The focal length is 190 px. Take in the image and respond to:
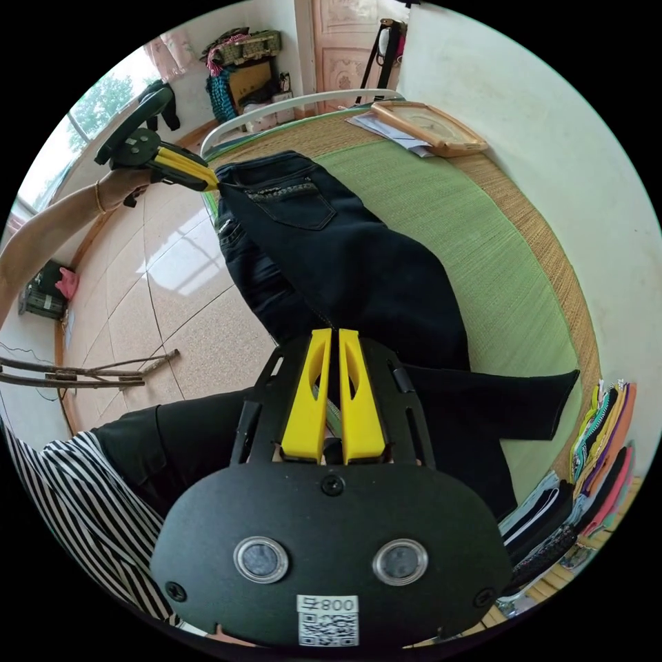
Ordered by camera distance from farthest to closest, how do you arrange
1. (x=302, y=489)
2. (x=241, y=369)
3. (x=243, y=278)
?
1. (x=241, y=369)
2. (x=243, y=278)
3. (x=302, y=489)

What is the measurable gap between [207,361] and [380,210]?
1.162 meters

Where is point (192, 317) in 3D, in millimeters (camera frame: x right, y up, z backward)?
(-921, 119, -1058)

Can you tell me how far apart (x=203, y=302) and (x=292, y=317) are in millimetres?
1034

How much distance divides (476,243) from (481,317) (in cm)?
23.5

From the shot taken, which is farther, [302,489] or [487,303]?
[487,303]

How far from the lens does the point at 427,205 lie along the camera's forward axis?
0.456 metres

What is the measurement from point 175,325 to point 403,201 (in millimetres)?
1441

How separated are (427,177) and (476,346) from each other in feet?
1.888

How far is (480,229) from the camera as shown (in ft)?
1.502

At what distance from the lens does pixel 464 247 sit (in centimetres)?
44.2

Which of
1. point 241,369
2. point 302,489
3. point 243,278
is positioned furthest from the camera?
point 241,369

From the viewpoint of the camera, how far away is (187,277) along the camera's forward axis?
1.107 meters

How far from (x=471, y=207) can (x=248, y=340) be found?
3.955ft

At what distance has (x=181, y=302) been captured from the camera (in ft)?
3.528

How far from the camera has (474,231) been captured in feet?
1.492

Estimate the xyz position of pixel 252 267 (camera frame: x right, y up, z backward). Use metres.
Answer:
(-0.185, 0.155, -0.402)

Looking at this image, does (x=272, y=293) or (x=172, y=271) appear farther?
(x=172, y=271)

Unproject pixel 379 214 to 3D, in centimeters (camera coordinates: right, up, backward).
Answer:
(12.0, 31.9, -43.9)

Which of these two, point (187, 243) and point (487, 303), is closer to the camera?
point (487, 303)

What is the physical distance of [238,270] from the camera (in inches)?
15.39

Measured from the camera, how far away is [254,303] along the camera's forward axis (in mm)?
387

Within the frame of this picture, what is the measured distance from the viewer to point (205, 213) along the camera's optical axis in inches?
47.25
